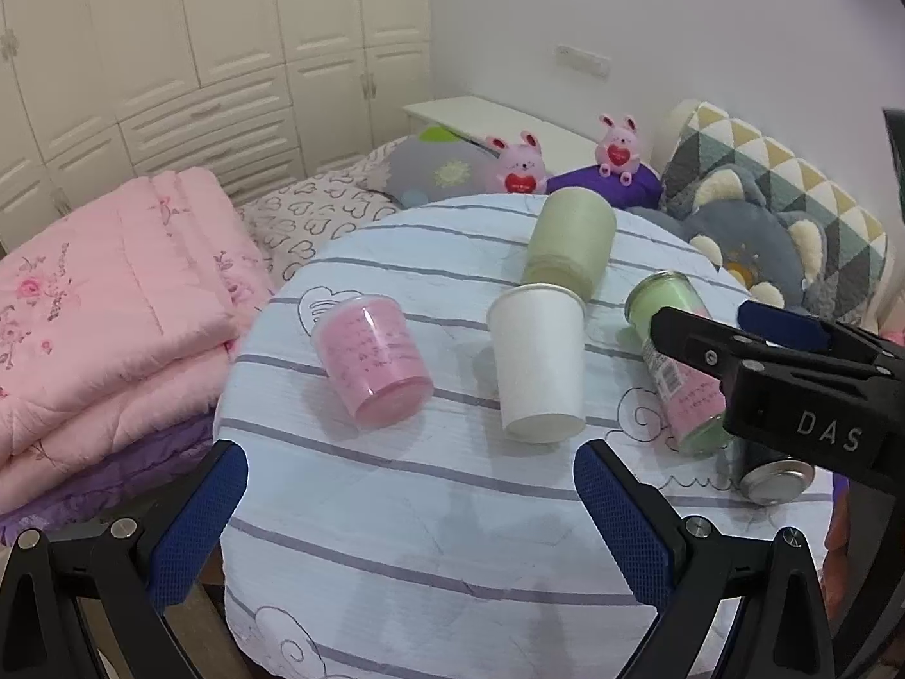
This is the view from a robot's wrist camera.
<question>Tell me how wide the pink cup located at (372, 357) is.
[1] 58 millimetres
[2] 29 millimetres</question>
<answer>[1]</answer>
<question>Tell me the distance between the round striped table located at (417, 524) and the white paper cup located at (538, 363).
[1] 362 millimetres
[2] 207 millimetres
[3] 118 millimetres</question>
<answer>[3]</answer>
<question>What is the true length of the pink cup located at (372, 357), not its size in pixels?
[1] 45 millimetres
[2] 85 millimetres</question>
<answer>[2]</answer>
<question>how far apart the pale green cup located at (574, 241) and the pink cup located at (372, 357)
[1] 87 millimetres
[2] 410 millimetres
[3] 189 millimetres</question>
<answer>[3]</answer>
